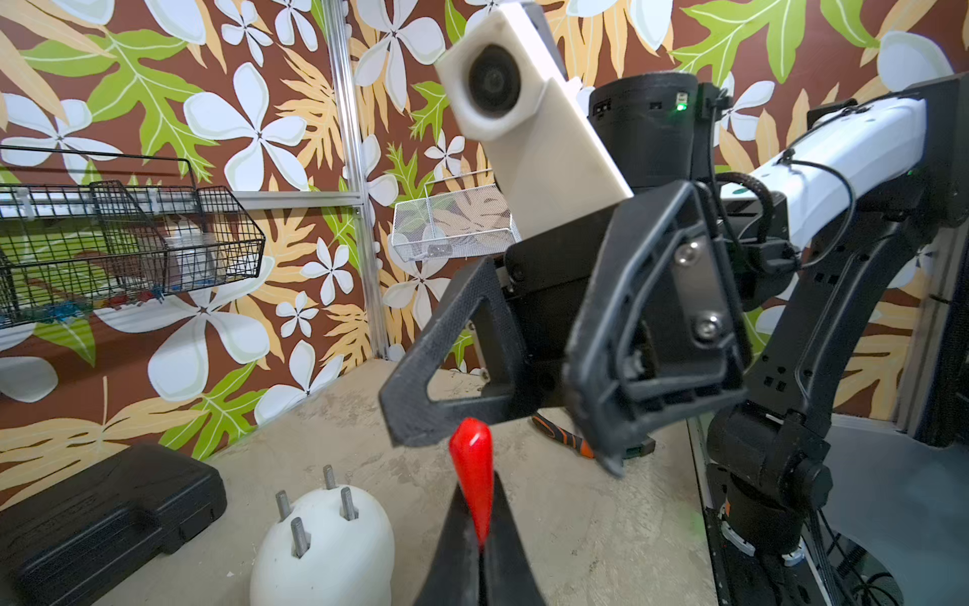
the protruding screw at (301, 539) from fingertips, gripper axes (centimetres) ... left by 14.2; down by 19.2; forward by 9.6
